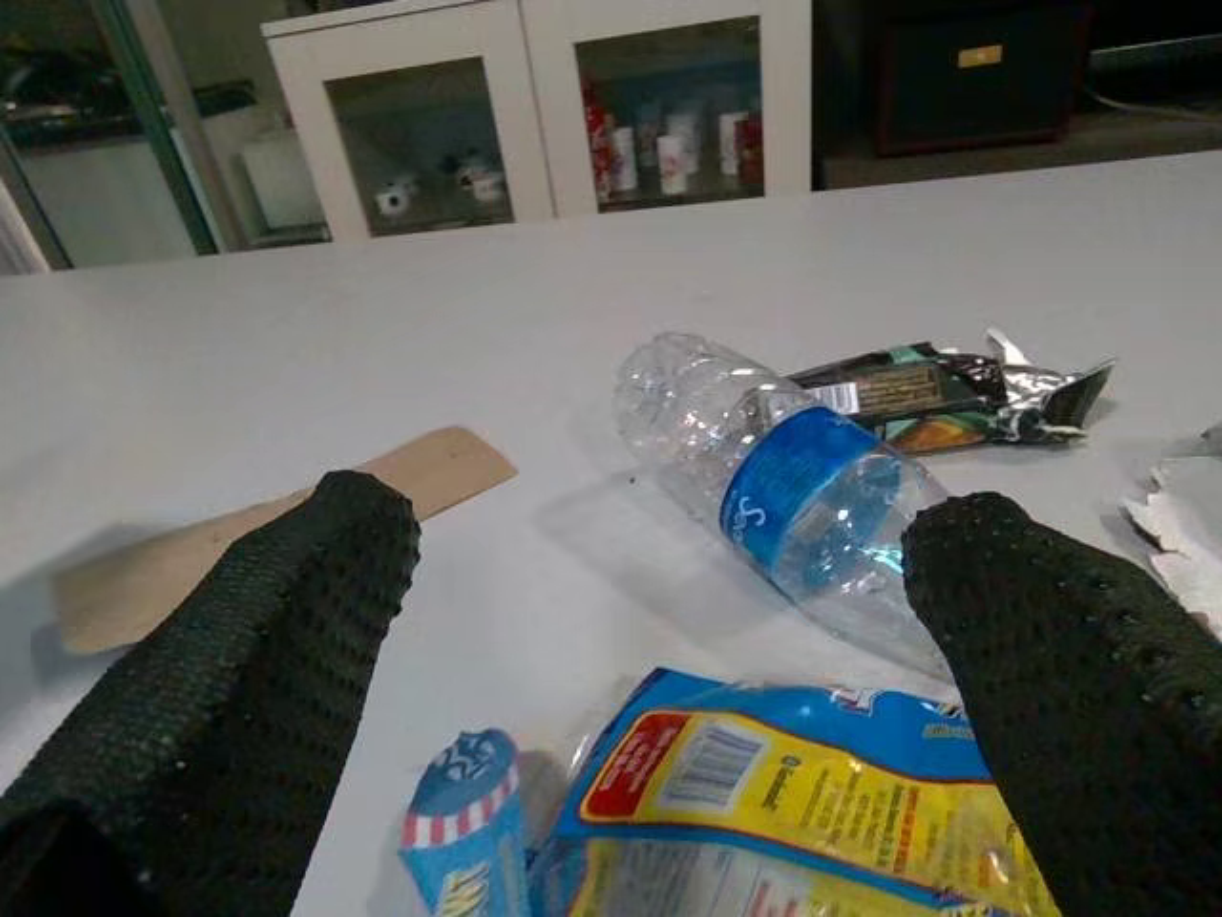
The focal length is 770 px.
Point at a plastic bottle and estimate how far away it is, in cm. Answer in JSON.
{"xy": [808, 495], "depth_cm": 20.1}
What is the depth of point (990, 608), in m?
0.085
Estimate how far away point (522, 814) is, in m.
0.173
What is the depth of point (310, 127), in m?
1.034
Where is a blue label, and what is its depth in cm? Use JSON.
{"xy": [816, 444], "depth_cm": 20.7}
